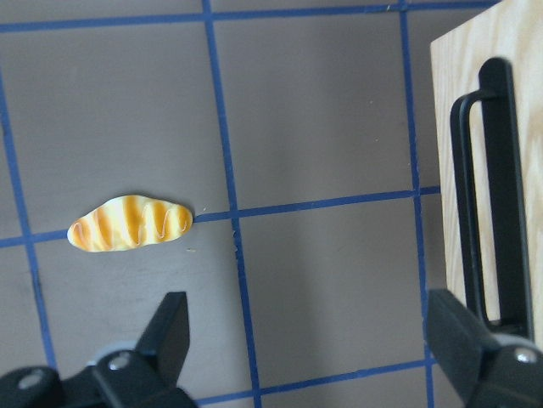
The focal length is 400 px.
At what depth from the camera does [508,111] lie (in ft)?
0.974

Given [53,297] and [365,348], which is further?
[365,348]

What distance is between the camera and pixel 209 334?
19.51 inches

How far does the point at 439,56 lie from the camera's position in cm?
41.3

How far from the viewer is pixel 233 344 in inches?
19.76

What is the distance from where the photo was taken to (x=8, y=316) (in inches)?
18.00

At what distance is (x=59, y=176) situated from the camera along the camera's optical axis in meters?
0.450

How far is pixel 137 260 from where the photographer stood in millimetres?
472

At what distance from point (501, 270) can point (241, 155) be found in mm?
296

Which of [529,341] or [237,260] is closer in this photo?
[529,341]

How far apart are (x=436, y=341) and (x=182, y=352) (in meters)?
0.087

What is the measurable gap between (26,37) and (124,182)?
7.29 inches

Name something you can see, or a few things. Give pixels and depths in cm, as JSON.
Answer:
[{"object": "handle", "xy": [501, 186], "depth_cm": 31.0}]

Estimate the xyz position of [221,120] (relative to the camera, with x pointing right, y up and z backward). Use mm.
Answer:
(-68, 98, -471)

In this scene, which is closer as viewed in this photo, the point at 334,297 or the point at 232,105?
the point at 232,105

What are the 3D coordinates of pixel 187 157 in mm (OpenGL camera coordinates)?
(-108, 53, -469)

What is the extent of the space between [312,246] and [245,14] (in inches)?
11.41

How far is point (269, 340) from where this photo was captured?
508 millimetres
